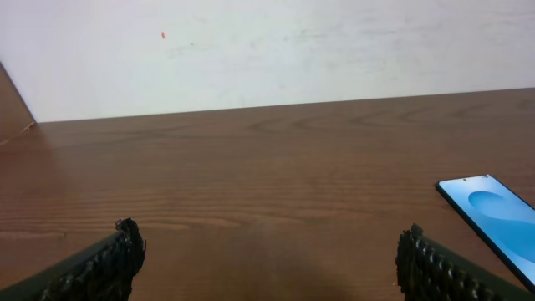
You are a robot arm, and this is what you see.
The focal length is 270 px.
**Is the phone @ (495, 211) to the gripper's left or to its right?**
Pretty sure it's right.

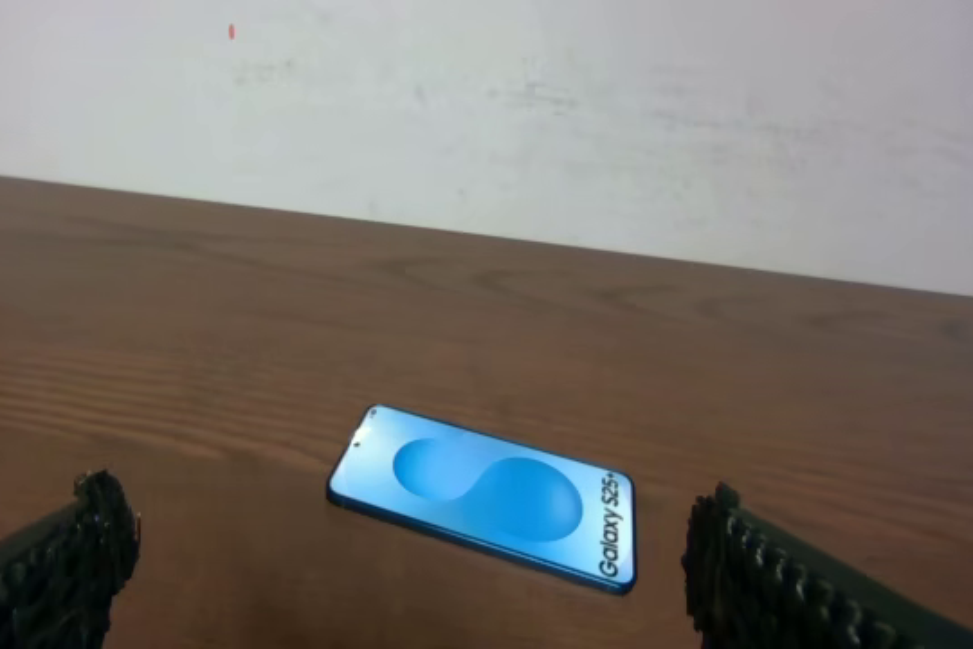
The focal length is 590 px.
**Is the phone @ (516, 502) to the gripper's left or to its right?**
Pretty sure it's right.

